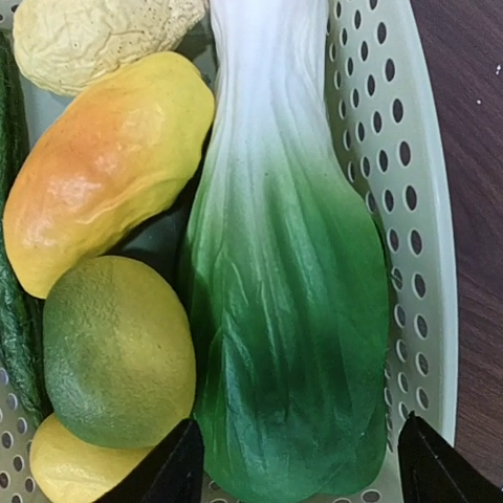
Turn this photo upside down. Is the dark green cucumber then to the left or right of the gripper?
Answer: Right
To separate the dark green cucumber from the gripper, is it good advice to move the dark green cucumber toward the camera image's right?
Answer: No
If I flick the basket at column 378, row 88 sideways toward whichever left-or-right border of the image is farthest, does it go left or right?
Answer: Left
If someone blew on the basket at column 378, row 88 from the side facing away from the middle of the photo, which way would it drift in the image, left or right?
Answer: Left
